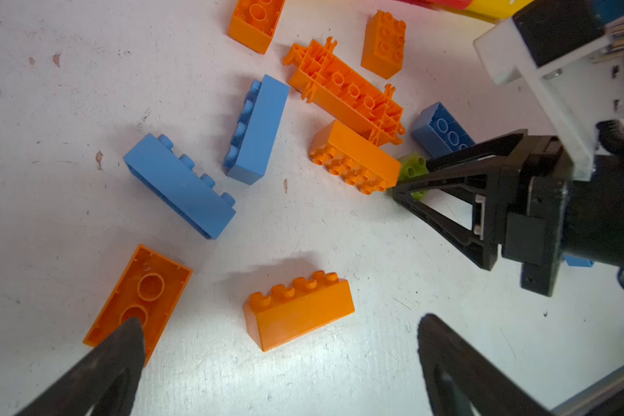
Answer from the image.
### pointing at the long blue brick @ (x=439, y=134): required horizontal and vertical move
The offset is 0.155 m to the right and 0.006 m up.

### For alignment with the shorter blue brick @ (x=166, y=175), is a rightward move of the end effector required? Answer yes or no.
no

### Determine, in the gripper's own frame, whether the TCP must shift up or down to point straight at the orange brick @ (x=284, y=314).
In gripper coordinates, pointing straight at the orange brick @ (x=284, y=314) requires the gripper to move down.

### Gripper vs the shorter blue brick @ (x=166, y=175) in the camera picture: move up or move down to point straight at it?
Up, in the image.

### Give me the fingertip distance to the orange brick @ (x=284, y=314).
Around 0.070 m to the orange brick @ (x=284, y=314).

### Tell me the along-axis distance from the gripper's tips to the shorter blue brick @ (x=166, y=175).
Around 0.075 m forward.

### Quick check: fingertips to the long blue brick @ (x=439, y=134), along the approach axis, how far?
0.185 m along the approach axis.

